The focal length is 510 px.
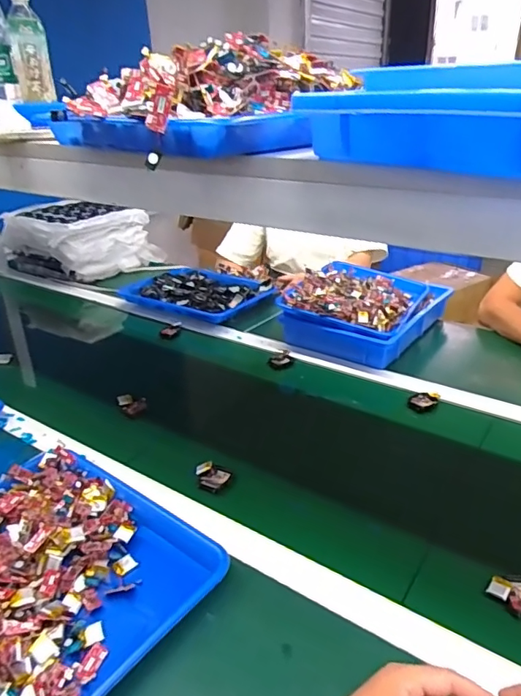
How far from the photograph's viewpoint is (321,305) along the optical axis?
964 millimetres

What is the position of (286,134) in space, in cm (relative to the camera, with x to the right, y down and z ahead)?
(2.2, -17.1, 41.2)

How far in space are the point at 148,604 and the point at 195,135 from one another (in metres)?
0.435

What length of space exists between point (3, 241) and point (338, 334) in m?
1.009

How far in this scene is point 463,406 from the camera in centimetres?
79.7

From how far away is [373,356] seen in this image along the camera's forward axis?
892 millimetres

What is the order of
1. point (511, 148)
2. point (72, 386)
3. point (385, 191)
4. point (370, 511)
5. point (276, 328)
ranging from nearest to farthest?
point (511, 148), point (385, 191), point (370, 511), point (276, 328), point (72, 386)

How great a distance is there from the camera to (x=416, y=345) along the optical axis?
101.3 centimetres

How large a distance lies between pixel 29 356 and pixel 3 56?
3.236 ft

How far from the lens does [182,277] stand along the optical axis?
128.3 cm

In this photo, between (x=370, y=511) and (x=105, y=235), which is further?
(x=105, y=235)

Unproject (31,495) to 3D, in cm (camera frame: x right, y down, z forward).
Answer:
(-26.6, 17.2, 61.6)

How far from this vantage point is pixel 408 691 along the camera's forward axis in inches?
14.55

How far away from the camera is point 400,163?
32.8 cm

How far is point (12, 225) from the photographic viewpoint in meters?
1.371

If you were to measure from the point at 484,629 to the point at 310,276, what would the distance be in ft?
2.422

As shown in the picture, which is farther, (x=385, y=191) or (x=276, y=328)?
(x=276, y=328)

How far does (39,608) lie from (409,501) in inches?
21.44

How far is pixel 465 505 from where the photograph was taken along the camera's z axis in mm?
1080

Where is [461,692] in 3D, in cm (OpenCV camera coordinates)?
(14.7, 25.1, 36.8)

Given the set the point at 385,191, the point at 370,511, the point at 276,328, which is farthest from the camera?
the point at 276,328

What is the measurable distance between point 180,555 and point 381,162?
0.436 metres

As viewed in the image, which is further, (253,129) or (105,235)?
(105,235)
